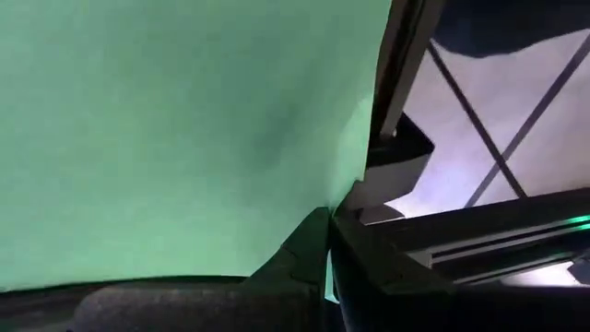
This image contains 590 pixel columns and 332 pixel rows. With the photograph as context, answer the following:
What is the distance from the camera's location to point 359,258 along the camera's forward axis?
6.7 centimetres

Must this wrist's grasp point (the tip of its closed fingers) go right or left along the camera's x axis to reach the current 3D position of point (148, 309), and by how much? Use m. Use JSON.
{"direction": "left", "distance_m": 0.028}

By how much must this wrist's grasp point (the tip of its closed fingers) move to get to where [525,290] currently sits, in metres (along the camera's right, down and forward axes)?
(0.016, -0.005, -0.075)

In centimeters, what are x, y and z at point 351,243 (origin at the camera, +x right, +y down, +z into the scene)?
(1.4, 1.9, 7.5)

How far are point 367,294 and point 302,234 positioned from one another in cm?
2.4

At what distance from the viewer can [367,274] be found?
6.1 cm

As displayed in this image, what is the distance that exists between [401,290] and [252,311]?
2.6 cm

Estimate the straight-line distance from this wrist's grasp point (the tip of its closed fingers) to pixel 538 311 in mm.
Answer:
77

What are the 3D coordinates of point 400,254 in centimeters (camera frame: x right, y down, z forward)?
(2.4, 2.0, 6.8)

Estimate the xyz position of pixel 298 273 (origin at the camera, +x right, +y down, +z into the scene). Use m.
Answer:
(0.000, 0.021, 0.060)

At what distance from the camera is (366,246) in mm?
73

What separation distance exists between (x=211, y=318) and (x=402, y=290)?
0.098 ft

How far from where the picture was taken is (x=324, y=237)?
0.257 feet

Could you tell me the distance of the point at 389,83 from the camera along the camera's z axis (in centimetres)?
11.8

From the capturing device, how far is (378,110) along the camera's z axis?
126 mm

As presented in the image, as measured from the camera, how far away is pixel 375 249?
0.07m

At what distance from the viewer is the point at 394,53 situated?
0.11 meters

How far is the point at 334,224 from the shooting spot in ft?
0.29

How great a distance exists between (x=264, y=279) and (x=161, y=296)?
26mm
